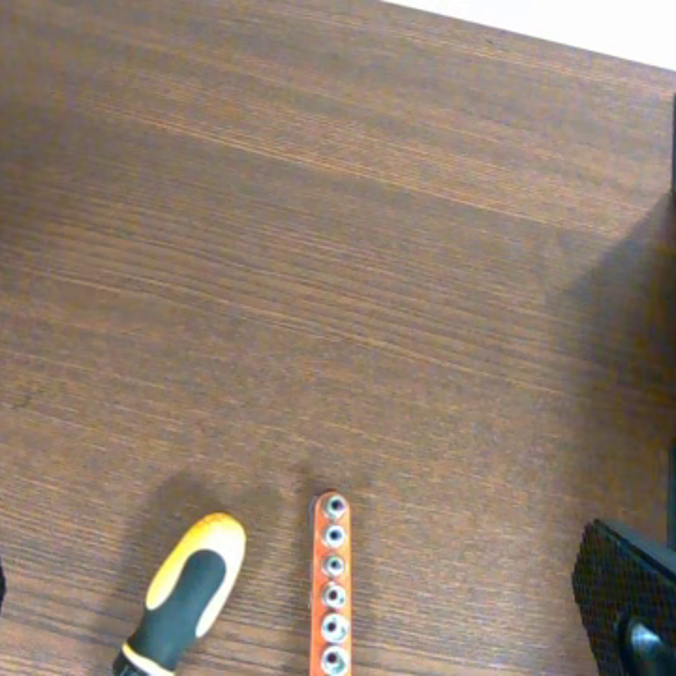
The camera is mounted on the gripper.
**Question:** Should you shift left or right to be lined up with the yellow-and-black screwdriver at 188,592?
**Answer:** Left

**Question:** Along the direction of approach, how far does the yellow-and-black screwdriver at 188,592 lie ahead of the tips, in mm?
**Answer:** 105 mm

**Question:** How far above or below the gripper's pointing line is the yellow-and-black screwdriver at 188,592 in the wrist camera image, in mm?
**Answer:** Down by 128 mm

